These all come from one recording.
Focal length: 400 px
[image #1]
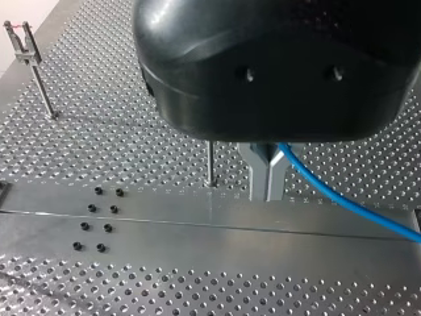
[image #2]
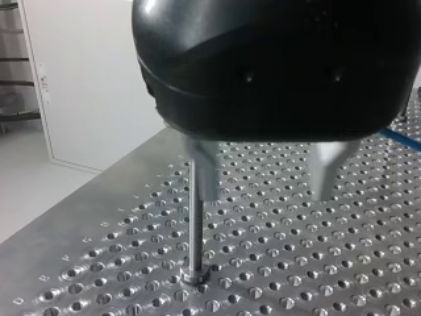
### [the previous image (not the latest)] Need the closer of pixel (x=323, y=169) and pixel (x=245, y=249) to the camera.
pixel (x=245, y=249)

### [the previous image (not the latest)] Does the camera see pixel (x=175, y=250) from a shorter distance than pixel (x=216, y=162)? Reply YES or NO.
YES

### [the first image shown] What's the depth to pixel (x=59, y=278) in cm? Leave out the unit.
49.4

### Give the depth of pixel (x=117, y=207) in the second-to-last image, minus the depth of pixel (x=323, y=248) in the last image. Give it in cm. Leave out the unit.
28.1

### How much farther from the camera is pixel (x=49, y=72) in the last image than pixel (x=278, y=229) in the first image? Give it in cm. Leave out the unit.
104.6

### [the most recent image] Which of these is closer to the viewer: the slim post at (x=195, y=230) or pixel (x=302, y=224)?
slim post at (x=195, y=230)

